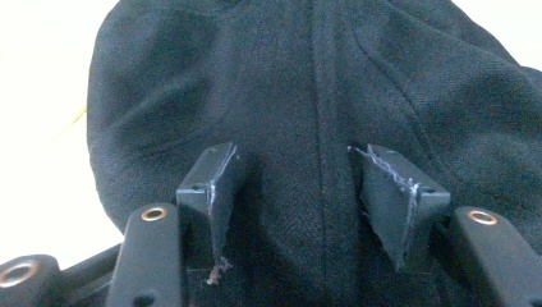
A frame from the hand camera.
Give me the depth of the surface at (30,101).

203 mm from the camera.

how far the surface at (82,94) from the surface at (78,156)

Roughly 49 mm in a straight line.

Looking at this photo, what's the depth of the surface at (74,92)?

Around 205 mm.

Estimate the camera's range to the surface at (82,94).

204 mm.

What depth would a depth sensor at the camera report for the surface at (18,79)?

208 mm or so.

Not the pixel distance, the real one: how far is the surface at (73,99) from the surface at (18,79)?

Looks like 47 mm.

Estimate the distance that separates the surface at (74,92) and the surface at (30,73).

Around 41 mm, point to point.

Let me know the depth of the surface at (73,99).

Close to 203 mm.

